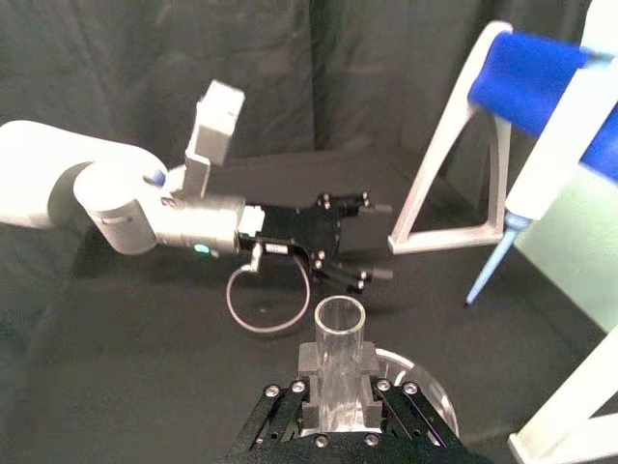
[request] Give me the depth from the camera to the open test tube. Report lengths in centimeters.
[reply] 13.0
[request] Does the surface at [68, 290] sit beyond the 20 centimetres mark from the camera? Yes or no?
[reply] yes
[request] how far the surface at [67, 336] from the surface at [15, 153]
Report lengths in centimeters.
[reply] 19.4
